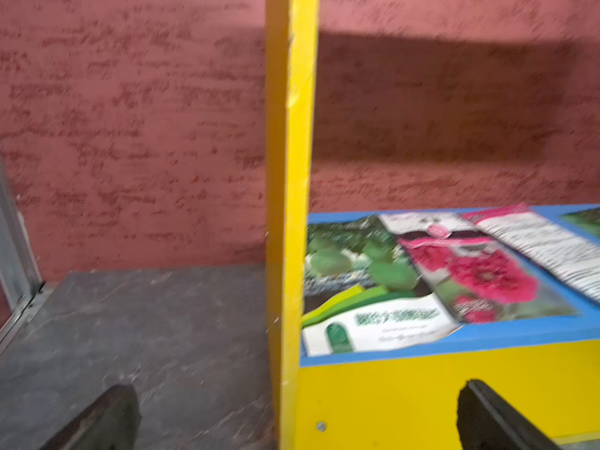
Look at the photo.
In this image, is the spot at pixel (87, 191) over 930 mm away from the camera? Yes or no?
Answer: no
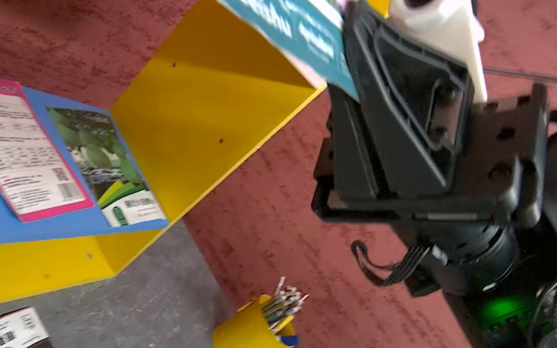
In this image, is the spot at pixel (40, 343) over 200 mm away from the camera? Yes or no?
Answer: yes
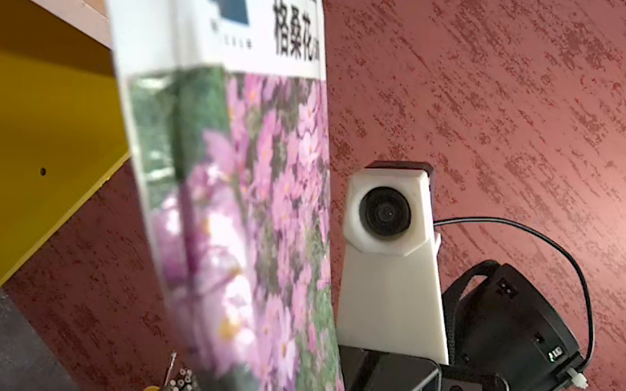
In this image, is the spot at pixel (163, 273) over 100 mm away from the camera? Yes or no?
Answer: no
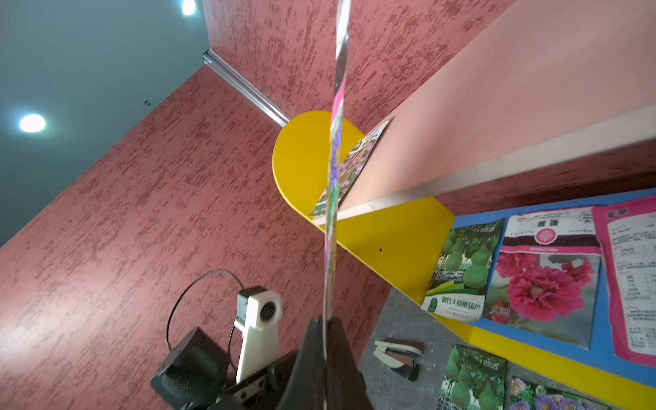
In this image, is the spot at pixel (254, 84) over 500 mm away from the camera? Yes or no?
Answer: yes
